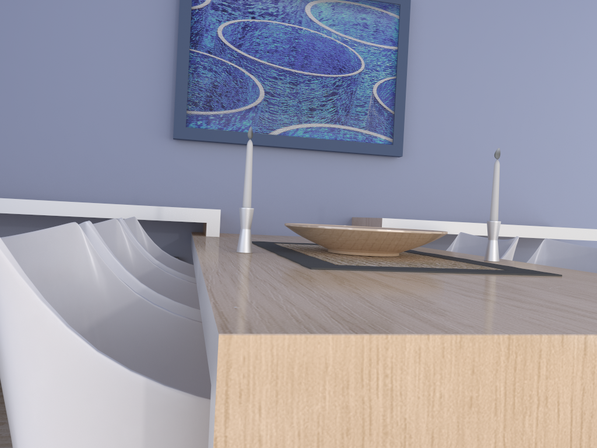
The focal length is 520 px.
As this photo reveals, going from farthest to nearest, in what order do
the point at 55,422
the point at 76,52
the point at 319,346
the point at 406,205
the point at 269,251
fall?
the point at 406,205
the point at 76,52
the point at 269,251
the point at 55,422
the point at 319,346

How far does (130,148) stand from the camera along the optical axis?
8.71ft

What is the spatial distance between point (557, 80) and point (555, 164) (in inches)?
20.4

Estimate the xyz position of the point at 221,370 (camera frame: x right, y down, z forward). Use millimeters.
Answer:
(-66, 126, 447)

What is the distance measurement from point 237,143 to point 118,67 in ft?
2.32

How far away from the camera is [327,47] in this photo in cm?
279

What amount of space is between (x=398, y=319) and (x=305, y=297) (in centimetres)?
15

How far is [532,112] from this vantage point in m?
3.15

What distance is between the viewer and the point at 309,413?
464 millimetres

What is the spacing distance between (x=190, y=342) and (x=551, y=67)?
119 inches

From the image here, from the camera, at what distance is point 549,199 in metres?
3.19

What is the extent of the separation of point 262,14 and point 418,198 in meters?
1.33

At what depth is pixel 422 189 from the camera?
3.00 meters

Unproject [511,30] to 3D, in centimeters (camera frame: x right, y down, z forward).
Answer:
(128, -116, 310)

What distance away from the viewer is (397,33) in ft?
9.44

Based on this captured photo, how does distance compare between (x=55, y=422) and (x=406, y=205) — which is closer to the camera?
(x=55, y=422)

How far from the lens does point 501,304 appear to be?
0.70 m

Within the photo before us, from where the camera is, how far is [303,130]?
2.78m

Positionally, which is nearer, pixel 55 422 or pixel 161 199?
pixel 55 422

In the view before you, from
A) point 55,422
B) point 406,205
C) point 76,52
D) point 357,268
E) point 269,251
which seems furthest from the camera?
point 406,205

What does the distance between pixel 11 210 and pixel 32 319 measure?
1803 millimetres

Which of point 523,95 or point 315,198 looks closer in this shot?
point 315,198

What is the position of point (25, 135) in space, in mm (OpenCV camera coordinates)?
(-1344, -439, 2550)
